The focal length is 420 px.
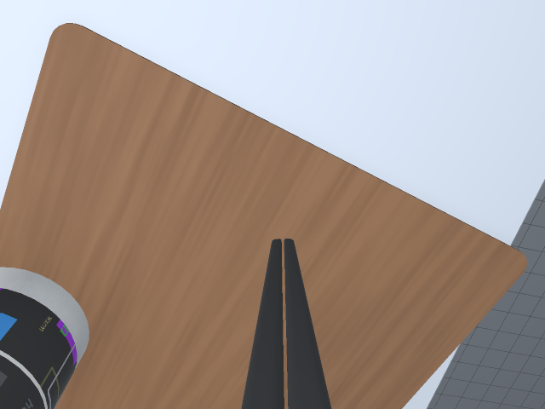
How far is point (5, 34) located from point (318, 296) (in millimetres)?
166

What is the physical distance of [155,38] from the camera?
0.512 feet

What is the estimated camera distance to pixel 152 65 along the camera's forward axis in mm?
159

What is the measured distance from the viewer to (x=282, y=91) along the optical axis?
16.4 cm

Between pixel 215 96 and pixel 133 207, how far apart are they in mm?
60

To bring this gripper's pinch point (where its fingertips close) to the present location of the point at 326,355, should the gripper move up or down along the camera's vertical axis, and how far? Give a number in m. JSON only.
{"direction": "down", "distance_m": 0.063}

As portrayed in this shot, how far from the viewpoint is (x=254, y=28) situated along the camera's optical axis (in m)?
0.155

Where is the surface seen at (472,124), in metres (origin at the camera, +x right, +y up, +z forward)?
(0.080, 0.032, 0.171)

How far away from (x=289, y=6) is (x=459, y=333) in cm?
17.2

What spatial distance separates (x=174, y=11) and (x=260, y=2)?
31 mm

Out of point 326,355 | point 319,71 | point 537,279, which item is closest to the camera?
point 319,71

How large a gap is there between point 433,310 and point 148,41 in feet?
0.571

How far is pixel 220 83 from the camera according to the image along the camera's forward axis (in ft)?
0.535

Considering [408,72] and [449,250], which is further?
[449,250]

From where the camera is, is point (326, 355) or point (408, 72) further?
point (326, 355)

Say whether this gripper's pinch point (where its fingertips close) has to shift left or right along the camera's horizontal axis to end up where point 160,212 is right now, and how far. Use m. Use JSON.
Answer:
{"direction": "left", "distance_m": 0.052}

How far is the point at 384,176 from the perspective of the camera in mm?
179

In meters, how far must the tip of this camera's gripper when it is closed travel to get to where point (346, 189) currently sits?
0.044

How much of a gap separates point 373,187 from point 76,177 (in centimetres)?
12.4

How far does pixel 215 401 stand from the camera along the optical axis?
23.0cm

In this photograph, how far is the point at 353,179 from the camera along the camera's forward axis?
178 millimetres

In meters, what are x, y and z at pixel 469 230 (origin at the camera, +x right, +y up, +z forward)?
(0.088, -0.012, 0.189)

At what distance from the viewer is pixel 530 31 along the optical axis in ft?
0.514

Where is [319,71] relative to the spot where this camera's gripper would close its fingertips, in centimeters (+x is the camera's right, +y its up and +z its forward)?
(1.4, 6.5, 1.0)

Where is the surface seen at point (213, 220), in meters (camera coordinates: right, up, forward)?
(-0.026, -0.007, 0.185)

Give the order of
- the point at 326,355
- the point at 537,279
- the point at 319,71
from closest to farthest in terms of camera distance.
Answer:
the point at 319,71, the point at 326,355, the point at 537,279
